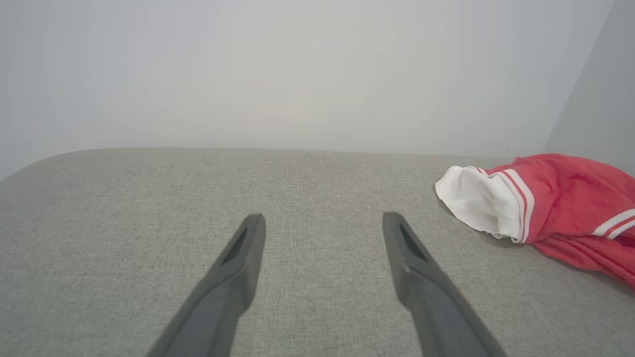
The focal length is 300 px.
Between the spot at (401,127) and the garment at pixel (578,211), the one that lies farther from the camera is the spot at (401,127).
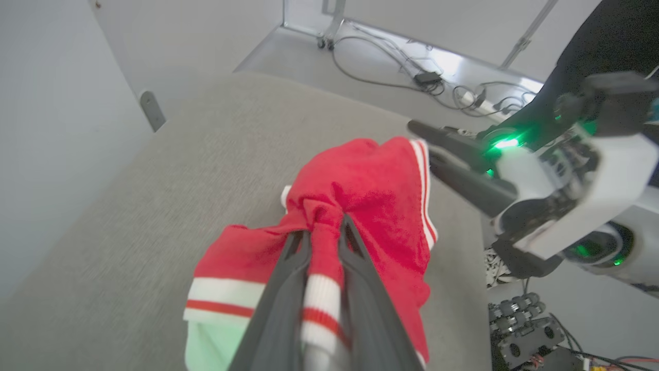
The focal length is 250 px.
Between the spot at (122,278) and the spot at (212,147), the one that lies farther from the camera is the spot at (212,147).
